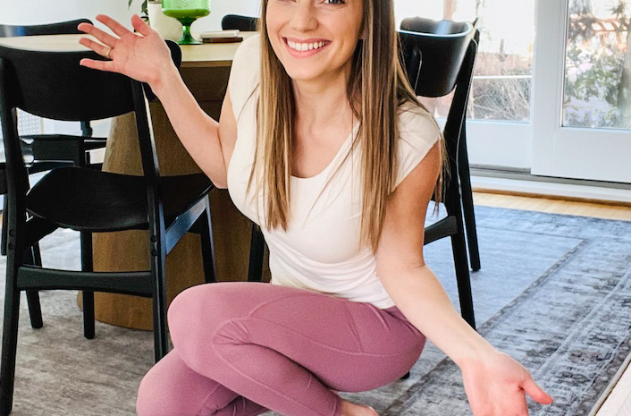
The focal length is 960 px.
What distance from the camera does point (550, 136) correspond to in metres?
4.47

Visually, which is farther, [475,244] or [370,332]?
[475,244]

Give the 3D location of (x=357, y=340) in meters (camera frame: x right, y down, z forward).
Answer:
(0.07, 0.22, 1.61)

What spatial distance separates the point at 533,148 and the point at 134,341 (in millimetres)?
2518

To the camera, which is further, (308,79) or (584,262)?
(584,262)

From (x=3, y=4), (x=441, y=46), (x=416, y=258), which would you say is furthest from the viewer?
(x=3, y=4)

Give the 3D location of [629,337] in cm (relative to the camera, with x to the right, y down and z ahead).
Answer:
(85, 35, 262)

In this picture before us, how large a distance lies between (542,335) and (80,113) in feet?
4.57

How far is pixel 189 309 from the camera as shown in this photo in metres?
1.58

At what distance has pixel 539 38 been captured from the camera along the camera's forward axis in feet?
14.5

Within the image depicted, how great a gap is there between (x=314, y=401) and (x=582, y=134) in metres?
3.10

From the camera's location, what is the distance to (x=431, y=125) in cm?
159

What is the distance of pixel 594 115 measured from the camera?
4.37 m

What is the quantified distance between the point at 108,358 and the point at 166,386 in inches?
35.9

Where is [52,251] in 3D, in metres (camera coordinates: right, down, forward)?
(-0.98, 0.16, 3.51)

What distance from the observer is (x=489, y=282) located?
3.14 m

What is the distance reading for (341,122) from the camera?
1601 millimetres

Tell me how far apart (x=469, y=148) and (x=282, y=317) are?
332cm

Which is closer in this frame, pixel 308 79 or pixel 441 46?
pixel 308 79

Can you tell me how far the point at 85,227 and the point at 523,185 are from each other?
282cm

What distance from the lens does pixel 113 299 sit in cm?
275

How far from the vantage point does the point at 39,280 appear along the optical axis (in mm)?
2105

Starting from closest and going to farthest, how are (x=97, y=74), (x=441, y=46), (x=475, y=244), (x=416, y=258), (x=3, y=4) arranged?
(x=416, y=258) → (x=97, y=74) → (x=441, y=46) → (x=475, y=244) → (x=3, y=4)
